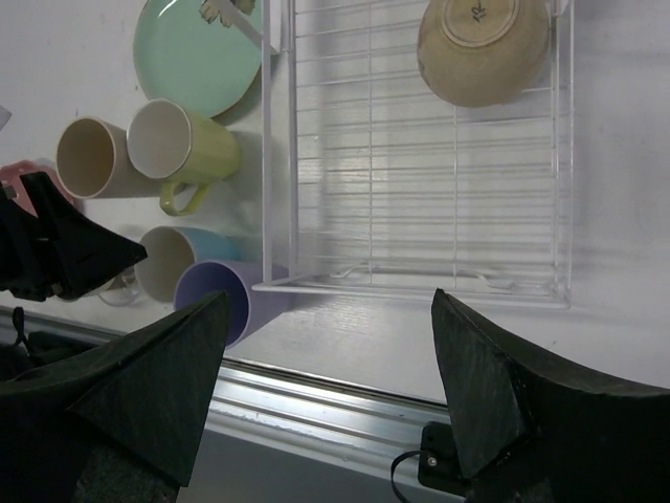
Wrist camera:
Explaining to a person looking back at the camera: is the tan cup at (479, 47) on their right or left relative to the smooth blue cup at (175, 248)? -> Left.
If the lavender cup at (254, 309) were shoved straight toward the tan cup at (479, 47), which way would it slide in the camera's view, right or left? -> Right.
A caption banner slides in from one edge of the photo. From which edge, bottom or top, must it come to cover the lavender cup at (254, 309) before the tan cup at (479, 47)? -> Bottom.
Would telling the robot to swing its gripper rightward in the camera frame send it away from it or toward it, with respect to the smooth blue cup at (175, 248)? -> Away from it.
